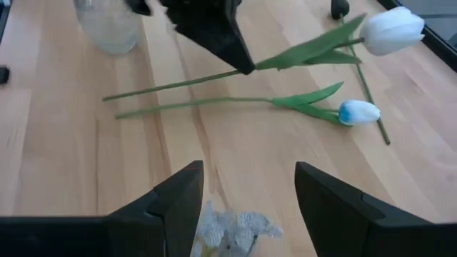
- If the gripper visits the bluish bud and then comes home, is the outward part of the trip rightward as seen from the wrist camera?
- yes
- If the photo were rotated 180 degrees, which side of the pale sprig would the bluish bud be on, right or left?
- left
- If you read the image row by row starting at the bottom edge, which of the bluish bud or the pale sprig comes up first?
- the pale sprig
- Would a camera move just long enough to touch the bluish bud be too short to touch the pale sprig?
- no
